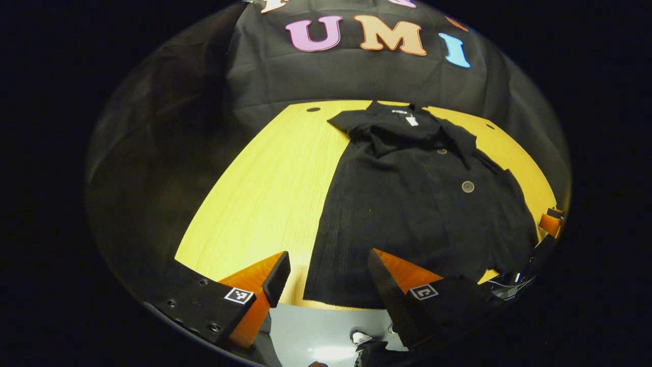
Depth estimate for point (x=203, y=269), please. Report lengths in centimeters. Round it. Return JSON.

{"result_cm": 14}

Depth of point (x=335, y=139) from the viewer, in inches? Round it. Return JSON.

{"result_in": 13}

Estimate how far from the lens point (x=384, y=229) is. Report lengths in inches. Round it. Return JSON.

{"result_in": 6}

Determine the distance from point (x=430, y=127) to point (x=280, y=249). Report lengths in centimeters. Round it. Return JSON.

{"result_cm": 36}

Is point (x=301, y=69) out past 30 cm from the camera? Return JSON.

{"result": true}

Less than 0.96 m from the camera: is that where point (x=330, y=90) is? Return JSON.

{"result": true}

